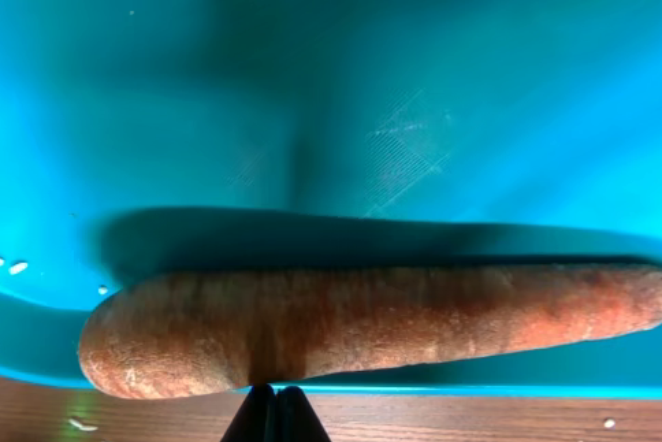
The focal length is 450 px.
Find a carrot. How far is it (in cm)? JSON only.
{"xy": [387, 322], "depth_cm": 8.6}
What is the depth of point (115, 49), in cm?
7.1
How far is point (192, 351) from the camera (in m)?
0.088
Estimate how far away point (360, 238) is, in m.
0.093
